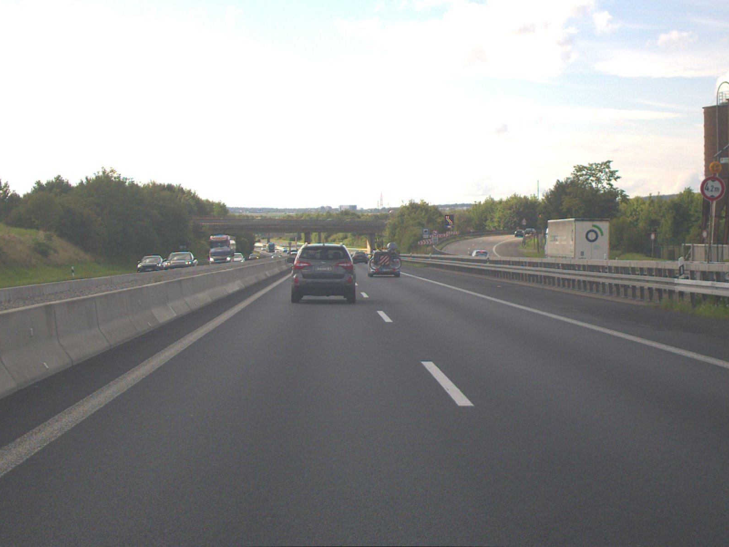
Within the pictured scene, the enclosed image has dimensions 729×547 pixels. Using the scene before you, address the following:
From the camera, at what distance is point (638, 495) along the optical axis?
383 inches

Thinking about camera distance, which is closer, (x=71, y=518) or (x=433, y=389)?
(x=71, y=518)

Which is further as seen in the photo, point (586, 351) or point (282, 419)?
point (586, 351)

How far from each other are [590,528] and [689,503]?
4.02 feet

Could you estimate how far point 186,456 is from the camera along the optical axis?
447 inches

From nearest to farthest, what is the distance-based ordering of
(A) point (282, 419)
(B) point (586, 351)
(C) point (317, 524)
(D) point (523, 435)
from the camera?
(C) point (317, 524) < (D) point (523, 435) < (A) point (282, 419) < (B) point (586, 351)

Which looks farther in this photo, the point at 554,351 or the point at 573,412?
the point at 554,351

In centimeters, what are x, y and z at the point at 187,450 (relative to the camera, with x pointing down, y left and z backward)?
(131, 132, -1169)

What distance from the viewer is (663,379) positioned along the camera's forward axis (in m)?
18.3

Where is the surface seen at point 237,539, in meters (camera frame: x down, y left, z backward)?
(1.38, 0.66, -8.19)

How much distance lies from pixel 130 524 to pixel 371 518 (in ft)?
4.48

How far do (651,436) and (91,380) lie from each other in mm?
7633

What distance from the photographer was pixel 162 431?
42.3 ft

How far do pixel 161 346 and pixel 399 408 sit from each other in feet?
32.3

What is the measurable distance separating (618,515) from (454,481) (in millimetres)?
1533

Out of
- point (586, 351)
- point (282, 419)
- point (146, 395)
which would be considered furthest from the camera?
point (586, 351)

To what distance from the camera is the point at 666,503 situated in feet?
31.0

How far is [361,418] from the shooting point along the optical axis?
14.2m

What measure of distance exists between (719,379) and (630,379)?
40.7 inches

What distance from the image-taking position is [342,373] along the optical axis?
62.7 feet

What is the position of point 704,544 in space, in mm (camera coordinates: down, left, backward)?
(1415, -1783, -8199)

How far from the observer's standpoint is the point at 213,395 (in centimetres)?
1619

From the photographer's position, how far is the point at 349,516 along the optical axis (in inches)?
353
